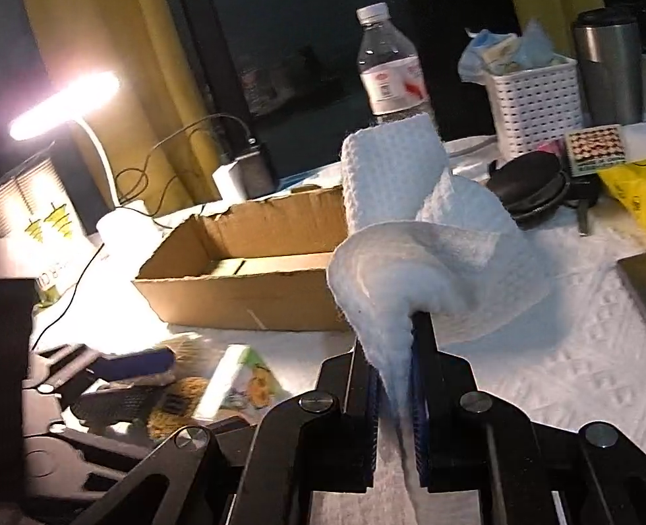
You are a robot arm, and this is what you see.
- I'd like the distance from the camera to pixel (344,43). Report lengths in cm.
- 86.2 cm
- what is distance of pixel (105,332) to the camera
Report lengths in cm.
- 45.1 cm
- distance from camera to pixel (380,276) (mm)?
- 113 mm
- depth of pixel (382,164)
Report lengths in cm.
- 13.6 cm
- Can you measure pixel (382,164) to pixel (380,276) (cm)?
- 4.4 cm
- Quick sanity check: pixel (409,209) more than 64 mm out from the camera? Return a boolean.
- true
